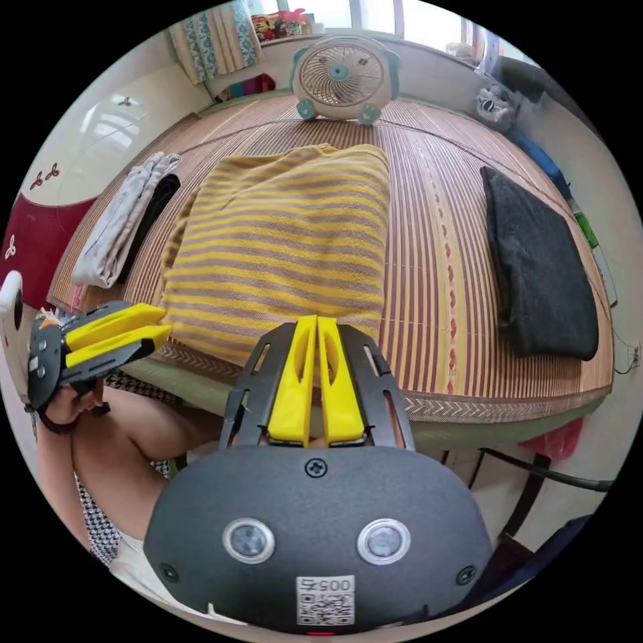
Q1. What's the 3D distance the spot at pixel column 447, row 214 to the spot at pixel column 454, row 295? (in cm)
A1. 19.0 centimeters

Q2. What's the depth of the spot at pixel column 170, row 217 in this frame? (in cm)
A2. 36.1 centimeters

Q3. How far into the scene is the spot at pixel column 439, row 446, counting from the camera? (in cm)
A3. 22.8 centimeters

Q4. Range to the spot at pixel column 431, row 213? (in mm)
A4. 299 millimeters

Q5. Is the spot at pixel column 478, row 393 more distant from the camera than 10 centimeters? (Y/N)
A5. Y

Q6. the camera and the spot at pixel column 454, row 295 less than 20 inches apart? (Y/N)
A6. Y

